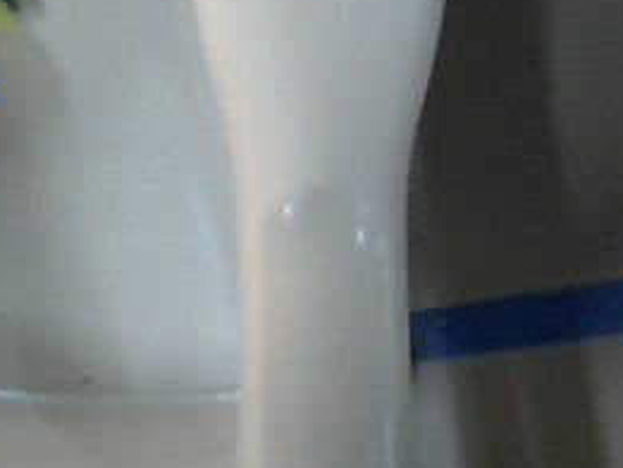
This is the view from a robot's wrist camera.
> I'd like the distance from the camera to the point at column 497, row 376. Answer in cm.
Looks like 21.5 centimeters.
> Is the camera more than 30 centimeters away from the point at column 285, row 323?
no
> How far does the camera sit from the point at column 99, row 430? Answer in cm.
Maybe 21.7 centimeters.
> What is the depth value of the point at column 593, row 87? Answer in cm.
Somewhere near 20.3 centimeters.
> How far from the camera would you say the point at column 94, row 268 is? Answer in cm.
Somewhere near 21.8 centimeters.
